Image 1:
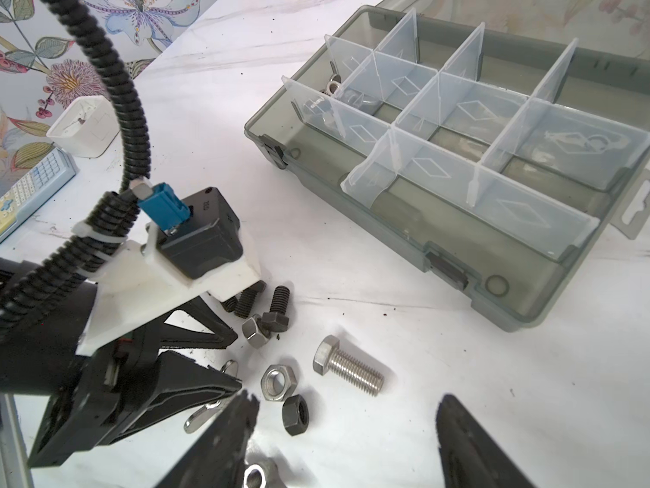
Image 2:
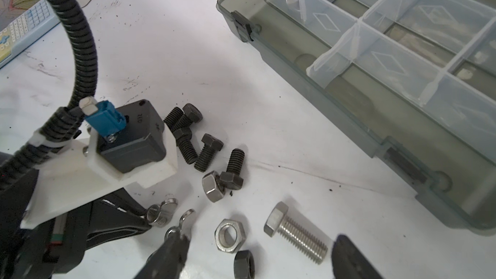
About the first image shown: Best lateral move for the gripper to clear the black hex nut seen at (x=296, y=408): right.
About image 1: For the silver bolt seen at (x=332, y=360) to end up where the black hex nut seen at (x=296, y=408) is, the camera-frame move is 2.5 cm left, 2.9 cm down and 0.6 cm back.
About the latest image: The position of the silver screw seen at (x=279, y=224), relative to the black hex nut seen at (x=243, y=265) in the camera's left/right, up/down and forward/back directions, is 2.9 cm right, 2.8 cm up and 0.4 cm forward.
